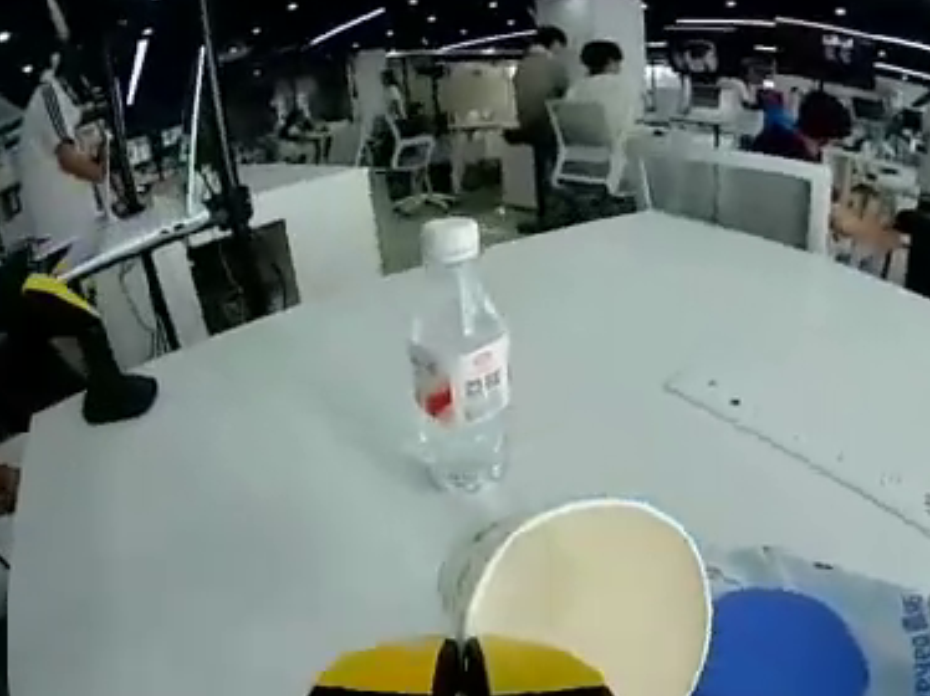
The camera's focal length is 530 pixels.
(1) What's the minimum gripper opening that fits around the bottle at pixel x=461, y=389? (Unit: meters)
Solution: Approx. 0.059 m
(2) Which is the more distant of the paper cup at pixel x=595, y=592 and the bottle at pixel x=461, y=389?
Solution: The bottle
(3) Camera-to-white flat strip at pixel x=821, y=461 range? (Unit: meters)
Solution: Approx. 0.350 m
